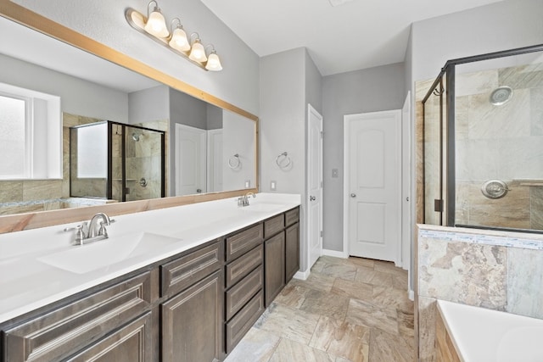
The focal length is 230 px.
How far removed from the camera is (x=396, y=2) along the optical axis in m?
1.99

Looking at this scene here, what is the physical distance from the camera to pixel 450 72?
1591mm

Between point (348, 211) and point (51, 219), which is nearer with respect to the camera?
point (51, 219)

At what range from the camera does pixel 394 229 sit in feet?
10.2

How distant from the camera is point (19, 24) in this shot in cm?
101

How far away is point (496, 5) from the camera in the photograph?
200cm

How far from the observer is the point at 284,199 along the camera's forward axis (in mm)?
2752

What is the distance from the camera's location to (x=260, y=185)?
2.88 metres

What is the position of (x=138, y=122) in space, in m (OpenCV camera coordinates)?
(-0.87, -0.38, 1.54)

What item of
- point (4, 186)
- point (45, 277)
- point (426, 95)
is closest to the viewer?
point (45, 277)

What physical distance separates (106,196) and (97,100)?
0.54 m

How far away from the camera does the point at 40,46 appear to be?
42.6 inches

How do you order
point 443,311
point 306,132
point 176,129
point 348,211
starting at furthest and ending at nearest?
point 348,211, point 306,132, point 176,129, point 443,311

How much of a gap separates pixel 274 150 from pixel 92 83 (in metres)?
1.85

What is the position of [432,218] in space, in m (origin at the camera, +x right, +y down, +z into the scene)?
(1.41, 0.33, 2.05)

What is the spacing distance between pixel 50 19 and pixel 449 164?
8.04ft

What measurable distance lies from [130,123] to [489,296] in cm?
225

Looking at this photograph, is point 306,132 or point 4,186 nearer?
point 4,186

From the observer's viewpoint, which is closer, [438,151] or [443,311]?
[443,311]

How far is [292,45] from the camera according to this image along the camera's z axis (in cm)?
265

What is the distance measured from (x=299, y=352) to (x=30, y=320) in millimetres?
1502

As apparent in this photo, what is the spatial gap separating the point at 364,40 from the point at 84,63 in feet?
8.42

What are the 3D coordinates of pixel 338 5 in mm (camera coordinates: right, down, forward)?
(578, -1524, 2033)
